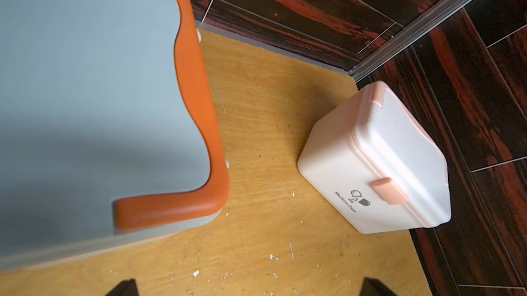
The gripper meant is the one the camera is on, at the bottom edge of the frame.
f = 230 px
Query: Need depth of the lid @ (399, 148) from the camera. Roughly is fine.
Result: roughly 34 cm
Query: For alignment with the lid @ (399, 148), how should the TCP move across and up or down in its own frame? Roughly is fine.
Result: right by 23 cm, down by 5 cm
